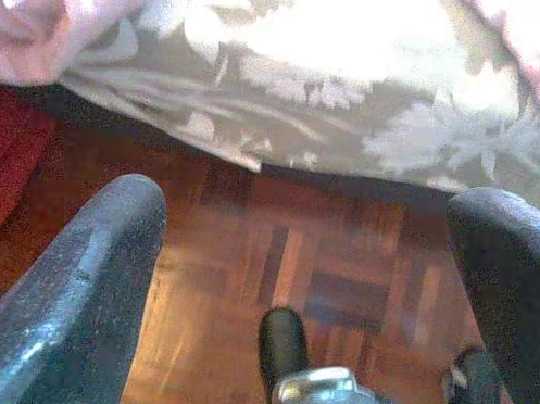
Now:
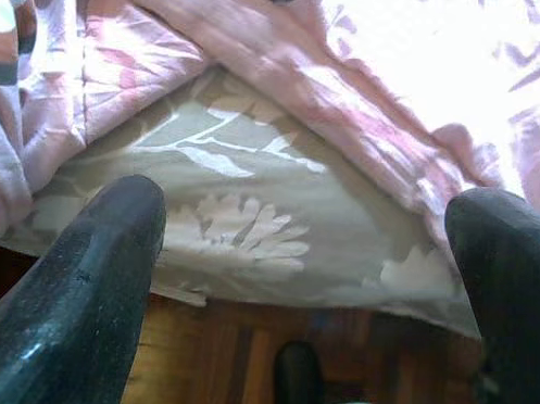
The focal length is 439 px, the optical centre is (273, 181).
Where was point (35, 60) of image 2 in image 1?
out of view
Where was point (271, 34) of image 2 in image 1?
out of view
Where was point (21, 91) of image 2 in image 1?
out of view
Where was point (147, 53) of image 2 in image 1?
out of view
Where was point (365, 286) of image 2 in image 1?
[436, 104]
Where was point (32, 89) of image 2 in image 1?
out of view
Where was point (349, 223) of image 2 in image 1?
[431, 33]
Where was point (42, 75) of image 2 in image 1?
out of view
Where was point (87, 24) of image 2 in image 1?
out of view
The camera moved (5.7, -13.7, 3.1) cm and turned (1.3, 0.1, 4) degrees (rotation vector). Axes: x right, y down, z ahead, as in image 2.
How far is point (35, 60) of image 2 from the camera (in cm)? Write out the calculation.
Same point in image 1: out of view, so can't triangulate
Estimated depth ~ 24.8 cm
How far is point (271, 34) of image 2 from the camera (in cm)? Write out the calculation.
Same point in image 1: out of view, so can't triangulate
Estimated depth ~ 26.4 cm
